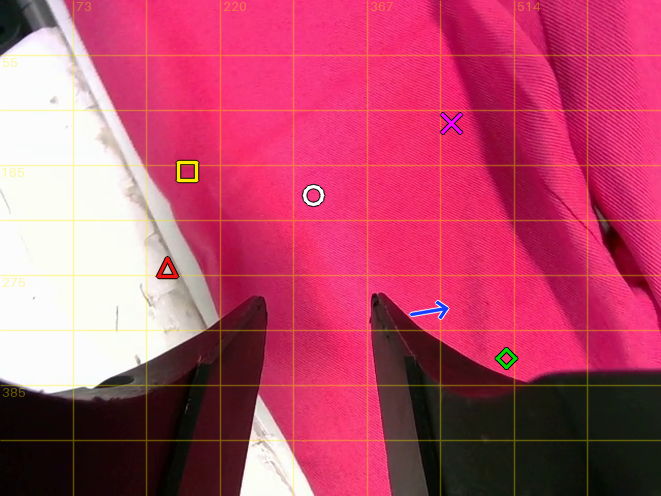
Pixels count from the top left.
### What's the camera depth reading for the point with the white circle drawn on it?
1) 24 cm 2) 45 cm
1)

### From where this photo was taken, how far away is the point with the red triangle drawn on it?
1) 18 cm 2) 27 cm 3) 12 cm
2)

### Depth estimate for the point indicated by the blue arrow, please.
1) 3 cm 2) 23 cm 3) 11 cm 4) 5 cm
2)

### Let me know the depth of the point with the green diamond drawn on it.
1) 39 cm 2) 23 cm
2)

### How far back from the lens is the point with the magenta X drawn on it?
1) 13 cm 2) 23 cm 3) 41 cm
2)

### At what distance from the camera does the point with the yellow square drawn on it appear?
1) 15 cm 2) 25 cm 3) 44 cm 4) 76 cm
2)

